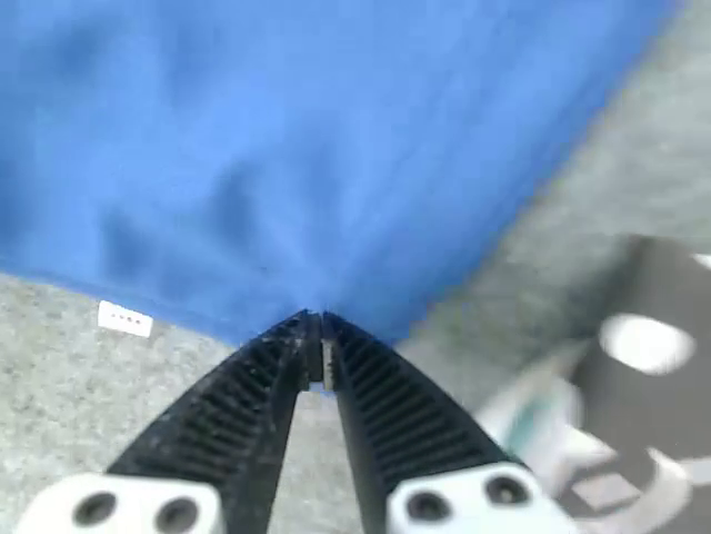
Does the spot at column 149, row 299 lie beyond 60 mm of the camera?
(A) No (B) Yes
B
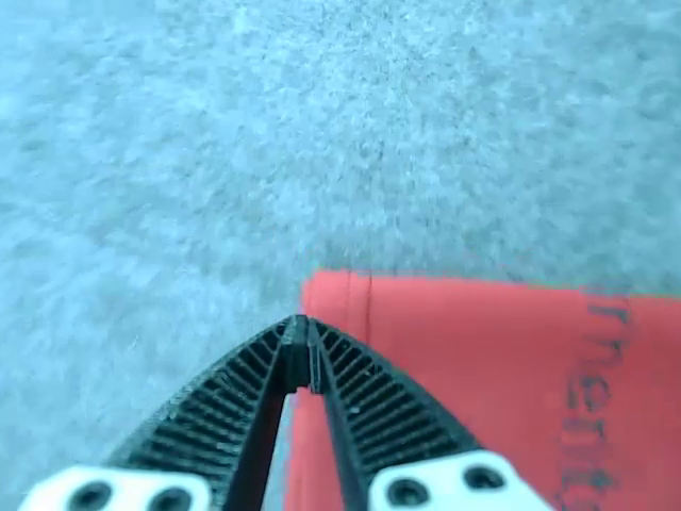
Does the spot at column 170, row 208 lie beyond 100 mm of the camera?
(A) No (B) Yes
B
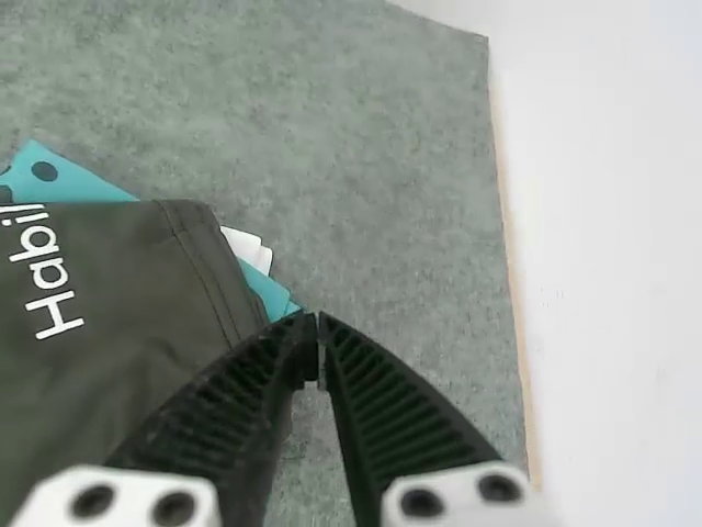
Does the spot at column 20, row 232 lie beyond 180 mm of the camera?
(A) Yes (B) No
A
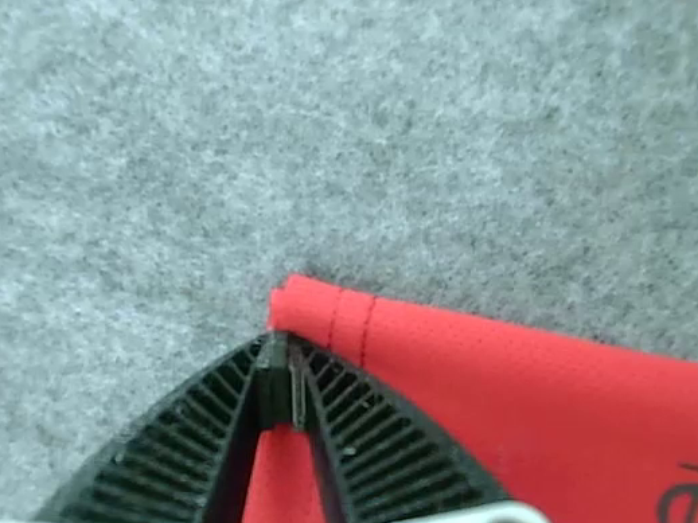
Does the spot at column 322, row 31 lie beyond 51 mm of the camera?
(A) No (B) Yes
B
